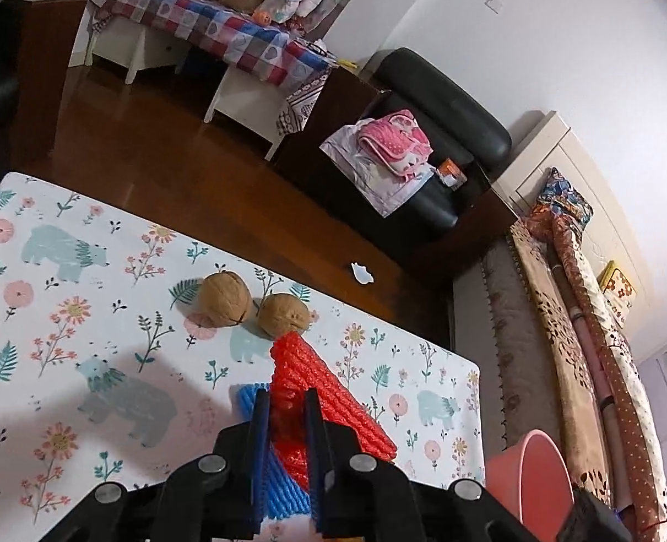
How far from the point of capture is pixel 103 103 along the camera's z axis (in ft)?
3.716

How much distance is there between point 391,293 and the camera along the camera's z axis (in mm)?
1342

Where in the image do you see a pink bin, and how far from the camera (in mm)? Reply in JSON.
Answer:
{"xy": [529, 481], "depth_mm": 378}

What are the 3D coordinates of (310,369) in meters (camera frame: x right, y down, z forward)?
(-0.009, 0.043, 0.143)

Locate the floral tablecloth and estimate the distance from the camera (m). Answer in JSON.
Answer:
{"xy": [16, 360], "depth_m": 0.126}

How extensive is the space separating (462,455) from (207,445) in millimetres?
258

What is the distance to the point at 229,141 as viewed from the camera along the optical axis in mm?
1427

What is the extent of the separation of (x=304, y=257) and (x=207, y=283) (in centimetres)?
97.1

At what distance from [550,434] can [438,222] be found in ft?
3.027

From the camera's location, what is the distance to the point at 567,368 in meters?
0.701

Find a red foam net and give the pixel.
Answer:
(324, 391)

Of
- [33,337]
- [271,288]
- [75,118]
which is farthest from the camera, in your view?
[75,118]

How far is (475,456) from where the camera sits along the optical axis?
29.8 cm

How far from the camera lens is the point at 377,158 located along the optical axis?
4.033 feet

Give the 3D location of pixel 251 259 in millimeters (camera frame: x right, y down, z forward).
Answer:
(-254, -39, 1046)

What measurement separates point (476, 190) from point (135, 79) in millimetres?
1784

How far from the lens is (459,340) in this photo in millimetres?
1186

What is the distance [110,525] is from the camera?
4.1 cm

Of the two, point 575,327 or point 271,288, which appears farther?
point 575,327

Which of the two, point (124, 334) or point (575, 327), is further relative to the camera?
point (575, 327)
